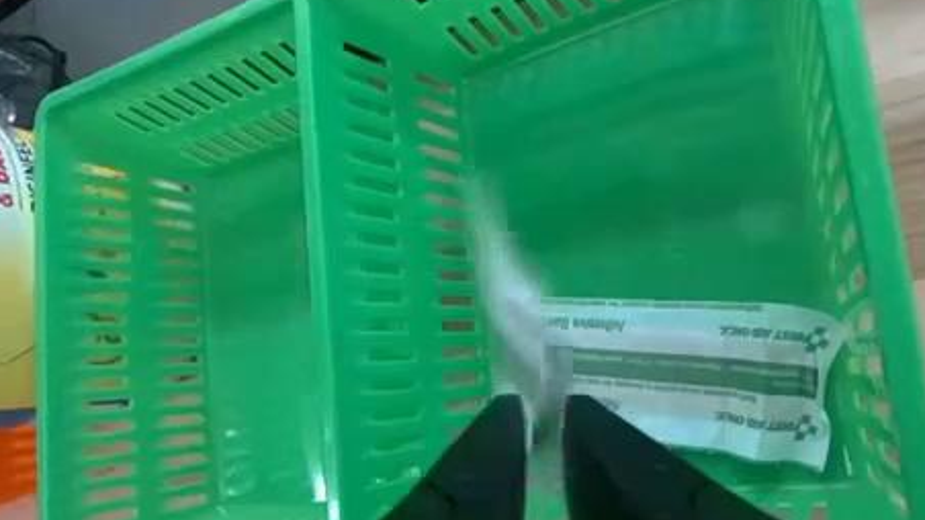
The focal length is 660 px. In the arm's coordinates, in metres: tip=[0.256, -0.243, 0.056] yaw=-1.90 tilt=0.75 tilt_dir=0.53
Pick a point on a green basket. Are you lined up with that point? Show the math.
Green basket: pixel (612, 76)
Spot straight below the gripper: (677, 402)
Offset right in the image ≈ -0.014 m
Offset up in the image ≈ 0.085 m
Image right, in the arm's axes = (cos(yaw), sin(yaw)) = (cos(-1.90), sin(-1.90)) = (-0.323, -0.946)
Image up, in the arm's axes = (-sin(yaw), cos(yaw)) = (0.946, -0.323)
Move = offset right × image right + offset up × image up = -0.014 × (-0.323, -0.946) + 0.085 × (0.946, -0.323) = (0.085, -0.014) m
Goal = tip + move = (0.256, -0.243) + (0.085, -0.014) = (0.341, -0.257) m
Distance to move = √(0.085² + (-0.014)²) = 0.086 m
Lined up (within 0.02 m)? 0.086 ≥ 0.02, so no
